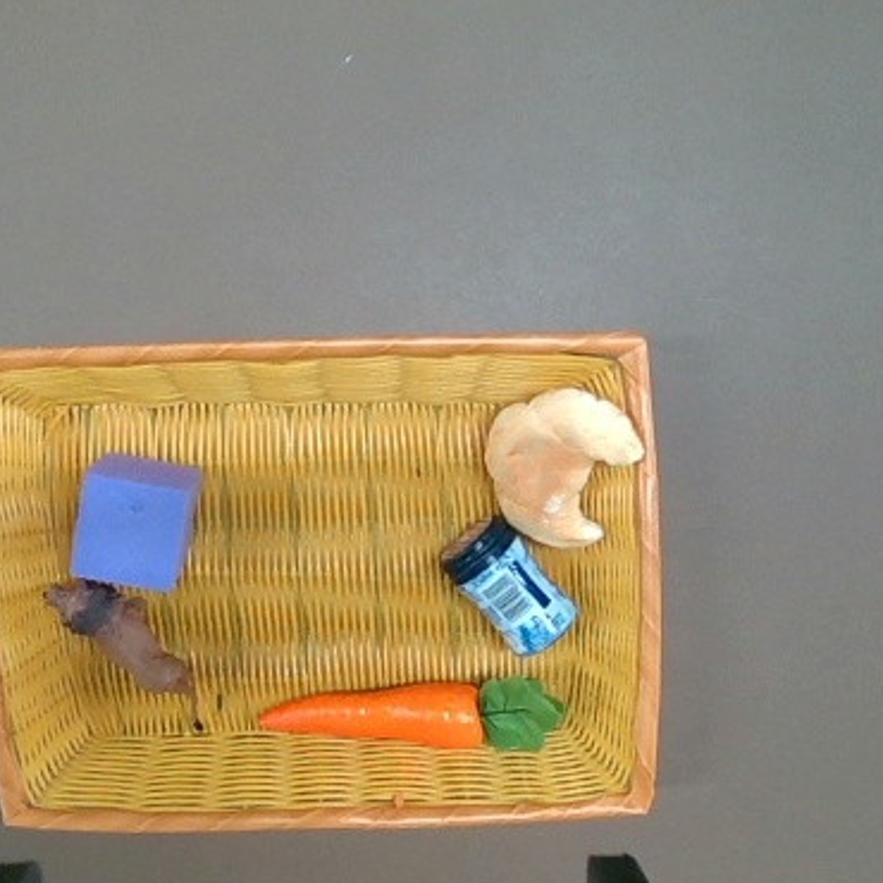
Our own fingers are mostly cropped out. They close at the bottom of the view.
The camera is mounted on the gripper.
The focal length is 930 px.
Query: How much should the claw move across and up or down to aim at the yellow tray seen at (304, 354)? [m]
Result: 0.027 m to the left, 0.118 m up
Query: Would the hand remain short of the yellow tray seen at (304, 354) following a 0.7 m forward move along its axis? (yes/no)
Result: no
